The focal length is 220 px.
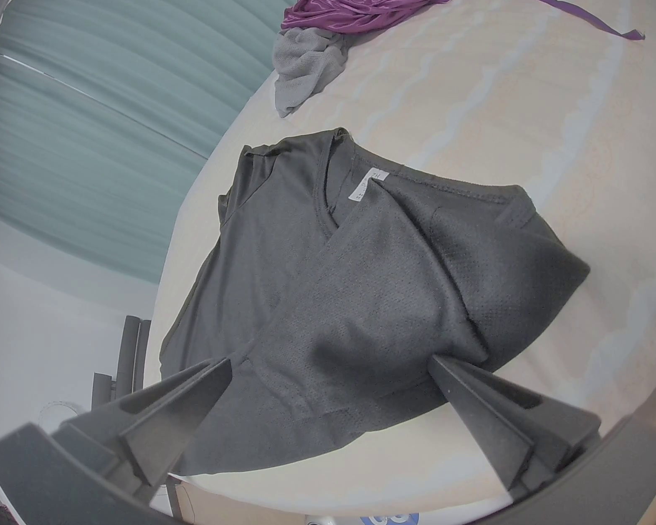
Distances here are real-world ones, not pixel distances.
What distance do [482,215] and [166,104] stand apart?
1.82m

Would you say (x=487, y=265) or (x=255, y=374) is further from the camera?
(x=255, y=374)

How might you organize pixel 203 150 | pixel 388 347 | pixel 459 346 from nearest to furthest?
1. pixel 459 346
2. pixel 388 347
3. pixel 203 150

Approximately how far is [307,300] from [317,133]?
0.18 metres

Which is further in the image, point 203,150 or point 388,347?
point 203,150

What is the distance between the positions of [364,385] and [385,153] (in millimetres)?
163

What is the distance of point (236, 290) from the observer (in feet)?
0.79

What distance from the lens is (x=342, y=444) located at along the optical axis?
10.5 cm

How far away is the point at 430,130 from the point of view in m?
0.14

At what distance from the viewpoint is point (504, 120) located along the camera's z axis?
0.10m

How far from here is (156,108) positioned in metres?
1.02

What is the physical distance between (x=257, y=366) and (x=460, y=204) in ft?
0.58

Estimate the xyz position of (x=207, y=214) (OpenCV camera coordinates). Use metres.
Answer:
(-0.297, -0.115, 0.484)

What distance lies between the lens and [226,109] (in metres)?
1.20

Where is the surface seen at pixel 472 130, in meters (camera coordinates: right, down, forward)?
(0.097, -0.087, 0.113)

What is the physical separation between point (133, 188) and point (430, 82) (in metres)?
2.15

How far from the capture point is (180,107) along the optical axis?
108.1cm

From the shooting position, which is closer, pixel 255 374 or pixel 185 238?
pixel 255 374

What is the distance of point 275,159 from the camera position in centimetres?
28.9

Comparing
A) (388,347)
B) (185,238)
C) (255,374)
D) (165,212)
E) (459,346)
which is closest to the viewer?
(459,346)

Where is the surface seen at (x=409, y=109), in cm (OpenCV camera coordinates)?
(7.1, -13.1, 15.6)

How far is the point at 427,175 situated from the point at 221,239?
0.30 m

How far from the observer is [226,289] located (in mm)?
259
